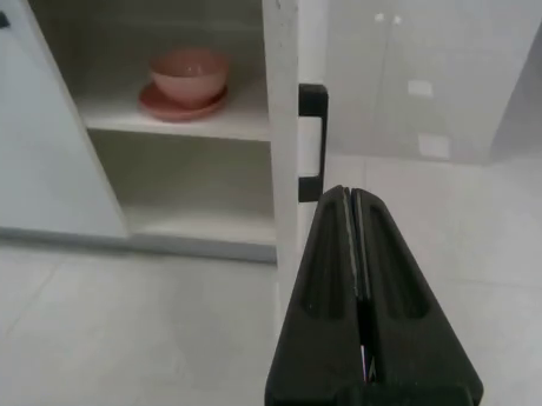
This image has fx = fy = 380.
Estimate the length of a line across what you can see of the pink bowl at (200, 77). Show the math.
True size ≈ 13.5 cm
Opposite edges: (153, 77), (226, 77)
Size in pixels = 226 − 153 = 73 px
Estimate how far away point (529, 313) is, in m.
0.935
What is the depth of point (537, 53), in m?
2.095
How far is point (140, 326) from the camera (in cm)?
88.1
